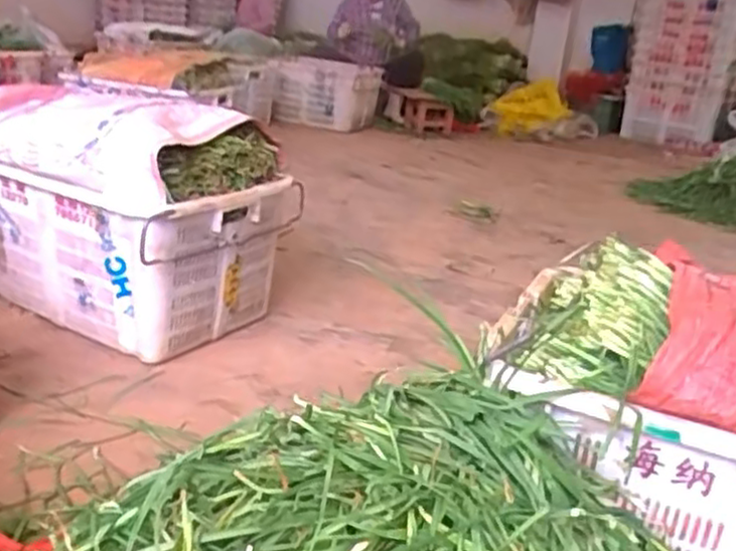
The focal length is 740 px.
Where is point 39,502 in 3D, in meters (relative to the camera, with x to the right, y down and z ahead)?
(-0.513, 0.354, 1.145)

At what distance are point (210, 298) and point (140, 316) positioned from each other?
16.7 centimetres

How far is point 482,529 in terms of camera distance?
30.22 inches

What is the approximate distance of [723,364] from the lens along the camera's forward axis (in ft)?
2.55

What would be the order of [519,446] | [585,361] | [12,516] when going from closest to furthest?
1. [519,446]
2. [585,361]
3. [12,516]

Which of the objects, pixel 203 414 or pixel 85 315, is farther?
pixel 85 315

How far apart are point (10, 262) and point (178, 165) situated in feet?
1.80

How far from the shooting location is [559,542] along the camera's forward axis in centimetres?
75.7

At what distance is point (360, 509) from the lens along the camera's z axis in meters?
0.75

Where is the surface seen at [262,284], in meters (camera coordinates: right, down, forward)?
(-0.255, 0.020, 1.776)

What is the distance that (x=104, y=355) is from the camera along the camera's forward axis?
1.58 metres

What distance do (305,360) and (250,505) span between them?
0.96 m

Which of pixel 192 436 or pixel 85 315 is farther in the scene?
pixel 85 315

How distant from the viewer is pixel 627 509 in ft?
2.81

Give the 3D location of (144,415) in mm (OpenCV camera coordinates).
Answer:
(-418, 262, 1375)

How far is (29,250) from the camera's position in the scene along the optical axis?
1661 millimetres

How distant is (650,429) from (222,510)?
0.47 metres

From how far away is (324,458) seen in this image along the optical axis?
0.79 m

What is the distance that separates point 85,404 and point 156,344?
22.9 centimetres

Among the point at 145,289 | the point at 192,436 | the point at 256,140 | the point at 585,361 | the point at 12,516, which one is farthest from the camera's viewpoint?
the point at 256,140

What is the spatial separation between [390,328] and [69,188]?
813 millimetres

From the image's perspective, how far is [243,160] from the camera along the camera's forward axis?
1.64 m

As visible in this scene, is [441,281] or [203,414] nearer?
[203,414]
